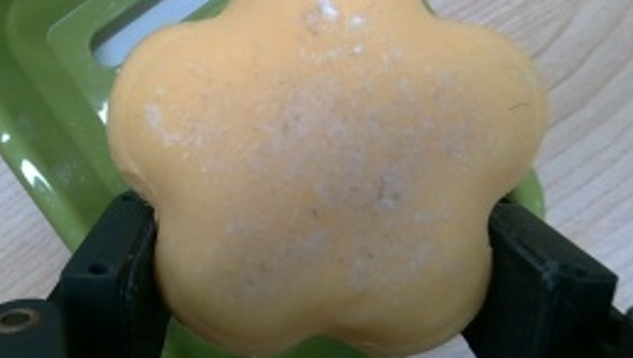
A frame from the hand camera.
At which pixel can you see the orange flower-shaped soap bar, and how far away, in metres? column 325, row 143, 0.074 metres
